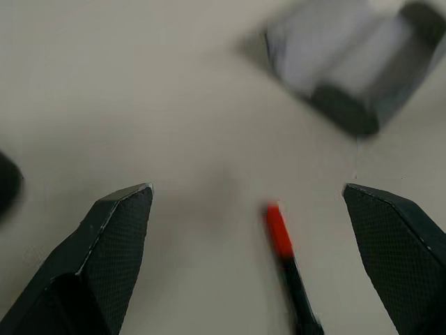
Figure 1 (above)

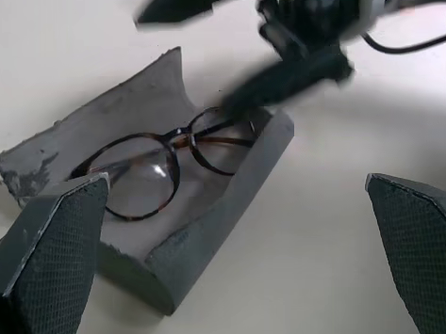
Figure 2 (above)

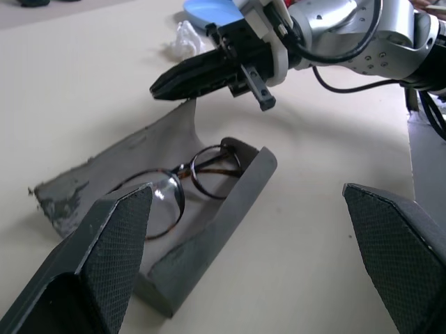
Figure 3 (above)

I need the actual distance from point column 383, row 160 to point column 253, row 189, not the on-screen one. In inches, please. 7.4 inches
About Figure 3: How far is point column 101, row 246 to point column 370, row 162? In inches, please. 12.2 inches
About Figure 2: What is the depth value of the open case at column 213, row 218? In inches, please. 7.5 inches
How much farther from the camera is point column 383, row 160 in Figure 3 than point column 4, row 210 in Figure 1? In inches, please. 5.8 inches
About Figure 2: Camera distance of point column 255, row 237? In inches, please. 8.6 inches
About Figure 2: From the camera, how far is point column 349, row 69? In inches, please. 7.6 inches
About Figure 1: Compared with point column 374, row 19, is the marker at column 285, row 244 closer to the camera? yes
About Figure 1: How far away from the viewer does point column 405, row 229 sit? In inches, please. 2.6 inches
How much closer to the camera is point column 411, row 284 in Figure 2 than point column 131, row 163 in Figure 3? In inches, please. 5.3 inches
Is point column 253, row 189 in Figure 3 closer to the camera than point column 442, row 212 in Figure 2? no
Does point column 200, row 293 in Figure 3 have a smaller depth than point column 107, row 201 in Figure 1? no
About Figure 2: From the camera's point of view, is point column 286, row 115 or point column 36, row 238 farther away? point column 286, row 115
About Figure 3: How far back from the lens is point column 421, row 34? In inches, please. 9.6 inches
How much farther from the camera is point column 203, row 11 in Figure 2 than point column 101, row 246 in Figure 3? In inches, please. 6.2 inches
